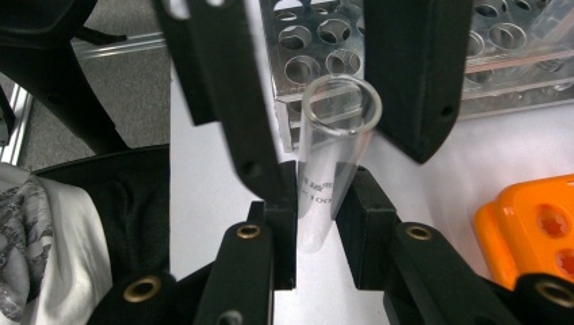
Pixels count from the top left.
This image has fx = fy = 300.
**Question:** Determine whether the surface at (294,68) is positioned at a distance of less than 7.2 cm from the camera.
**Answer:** No

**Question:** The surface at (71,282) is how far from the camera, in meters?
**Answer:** 0.270 m

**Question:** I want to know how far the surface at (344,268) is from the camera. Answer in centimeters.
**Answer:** 19.2 cm

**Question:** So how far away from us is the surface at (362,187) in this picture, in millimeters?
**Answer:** 84 mm

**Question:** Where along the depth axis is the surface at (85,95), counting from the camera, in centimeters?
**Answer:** 38.3 cm

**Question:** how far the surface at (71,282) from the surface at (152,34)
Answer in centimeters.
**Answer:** 114.9 cm

